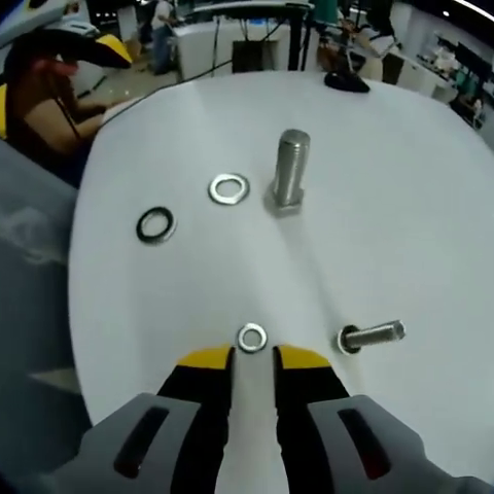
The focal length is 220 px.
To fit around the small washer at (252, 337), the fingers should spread 1.9 cm.
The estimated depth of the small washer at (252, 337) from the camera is 13.0 cm.
